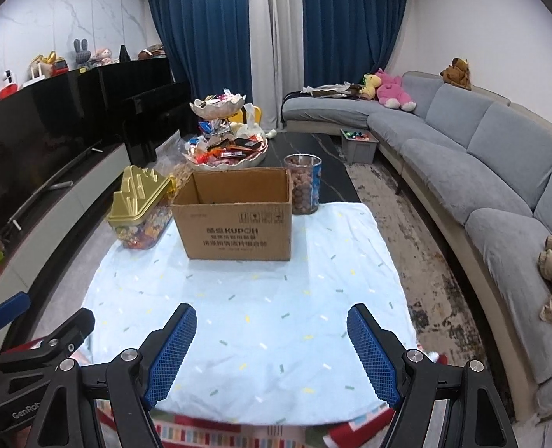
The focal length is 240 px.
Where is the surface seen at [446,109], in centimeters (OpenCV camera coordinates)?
(139.6, -96.7, 143.7)

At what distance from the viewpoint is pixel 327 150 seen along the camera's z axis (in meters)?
1.015

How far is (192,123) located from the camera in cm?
258.4

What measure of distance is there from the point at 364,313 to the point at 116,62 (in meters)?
2.452

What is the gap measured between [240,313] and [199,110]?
0.641m

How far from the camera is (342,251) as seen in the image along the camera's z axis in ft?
1.714

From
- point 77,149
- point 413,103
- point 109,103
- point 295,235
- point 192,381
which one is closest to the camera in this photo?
point 192,381

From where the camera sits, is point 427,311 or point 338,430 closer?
point 338,430

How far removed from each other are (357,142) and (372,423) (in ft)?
5.971

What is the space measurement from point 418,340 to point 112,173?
206.1 centimetres

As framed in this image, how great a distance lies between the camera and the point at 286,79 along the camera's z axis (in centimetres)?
239.4

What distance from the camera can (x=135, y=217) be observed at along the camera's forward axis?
1.623ft

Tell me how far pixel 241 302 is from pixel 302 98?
2.047 m

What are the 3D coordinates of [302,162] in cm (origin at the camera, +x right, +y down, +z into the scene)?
(7.2, -16.6, 63.5)

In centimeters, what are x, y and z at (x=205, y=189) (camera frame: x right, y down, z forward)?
(-17.1, -8.7, 56.3)

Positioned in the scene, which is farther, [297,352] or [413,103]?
[413,103]

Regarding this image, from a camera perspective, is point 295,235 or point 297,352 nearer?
point 297,352

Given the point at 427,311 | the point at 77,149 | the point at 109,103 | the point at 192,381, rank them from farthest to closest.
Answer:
the point at 109,103, the point at 77,149, the point at 427,311, the point at 192,381

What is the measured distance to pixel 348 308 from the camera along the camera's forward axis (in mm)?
407

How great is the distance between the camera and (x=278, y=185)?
0.553 metres

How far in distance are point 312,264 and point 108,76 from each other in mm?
2107

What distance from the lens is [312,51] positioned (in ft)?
7.121

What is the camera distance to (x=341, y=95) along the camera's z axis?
6.567 feet
